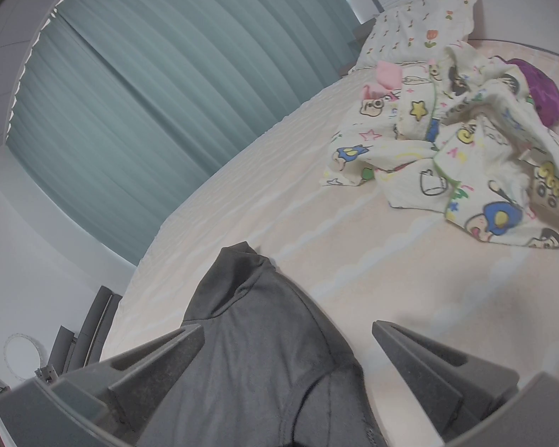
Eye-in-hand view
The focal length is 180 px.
> How far does the point at (361,375) lie from the point of view of this shot, in cm?
9.7 centimeters
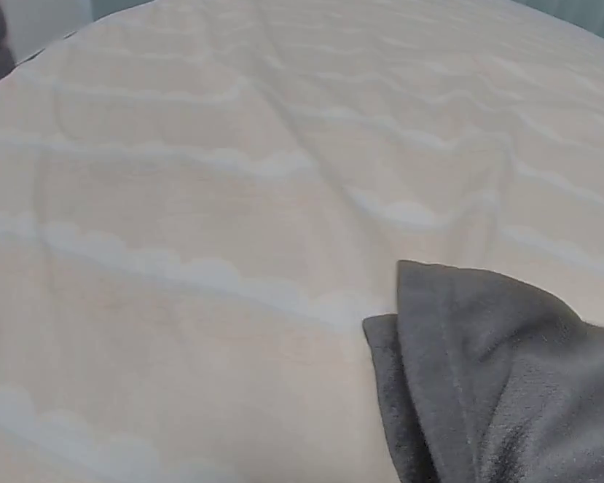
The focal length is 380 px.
> How far does the point at (599,342) lie from the point of view of this shot, in cm?
12.4 centimeters
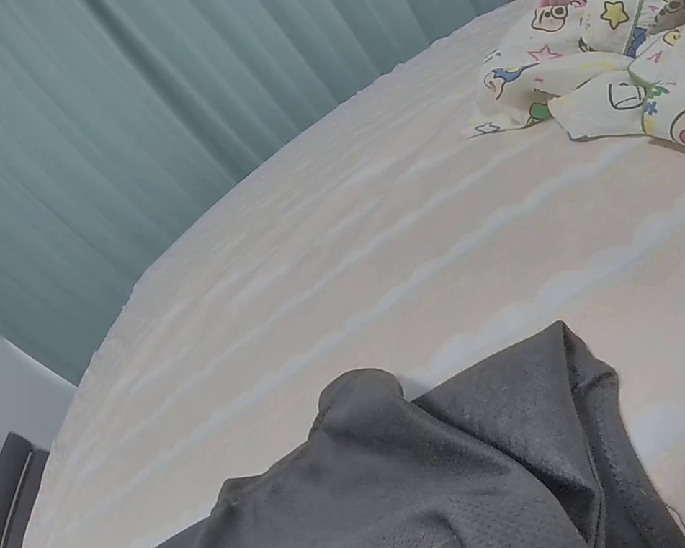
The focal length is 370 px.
> How far does the point at (333,78) lie from the point of view of this shot, in cm?
139.0 centimeters
